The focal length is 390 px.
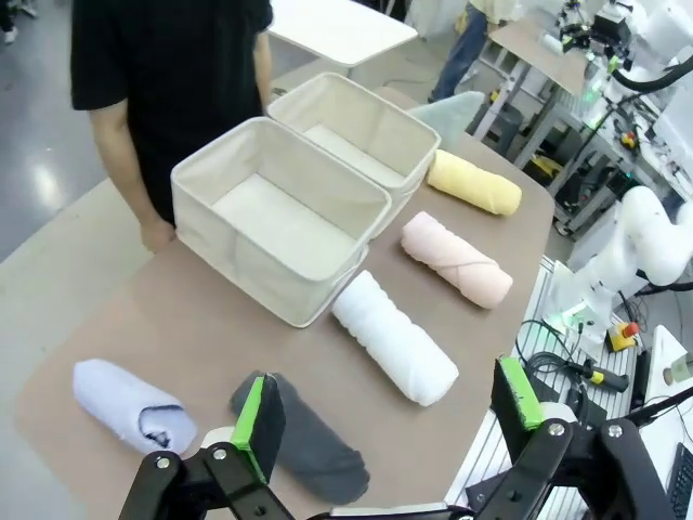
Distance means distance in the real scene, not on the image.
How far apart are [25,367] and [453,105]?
1.68 m

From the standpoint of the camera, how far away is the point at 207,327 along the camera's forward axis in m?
0.56

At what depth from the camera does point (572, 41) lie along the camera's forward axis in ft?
1.82

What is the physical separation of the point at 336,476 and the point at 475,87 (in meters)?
3.66

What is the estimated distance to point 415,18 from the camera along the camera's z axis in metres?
3.44

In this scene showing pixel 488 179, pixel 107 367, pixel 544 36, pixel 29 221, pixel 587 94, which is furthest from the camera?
pixel 587 94

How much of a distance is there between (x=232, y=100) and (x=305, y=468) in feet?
2.13

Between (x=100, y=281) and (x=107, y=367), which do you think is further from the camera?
(x=100, y=281)

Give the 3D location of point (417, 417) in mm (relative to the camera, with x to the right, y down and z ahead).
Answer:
(114, 236, 569)

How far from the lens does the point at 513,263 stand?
80.0 centimetres

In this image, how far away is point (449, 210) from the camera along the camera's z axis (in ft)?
2.73

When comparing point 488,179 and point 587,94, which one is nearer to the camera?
point 488,179

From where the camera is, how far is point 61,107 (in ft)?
6.10

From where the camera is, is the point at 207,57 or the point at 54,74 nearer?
the point at 207,57

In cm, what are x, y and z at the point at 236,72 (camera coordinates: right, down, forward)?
(-20.4, -36.5, 66.5)

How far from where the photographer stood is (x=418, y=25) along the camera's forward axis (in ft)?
11.38

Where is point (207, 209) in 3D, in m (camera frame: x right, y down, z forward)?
(-0.185, -0.074, 0.506)

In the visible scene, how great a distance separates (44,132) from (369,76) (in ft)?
7.74

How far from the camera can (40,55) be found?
2097 millimetres

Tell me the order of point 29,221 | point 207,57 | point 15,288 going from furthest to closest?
point 29,221 → point 15,288 → point 207,57

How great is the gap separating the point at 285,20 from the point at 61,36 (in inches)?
104.54

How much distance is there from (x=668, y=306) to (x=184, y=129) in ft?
10.47

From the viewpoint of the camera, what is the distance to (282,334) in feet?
1.93
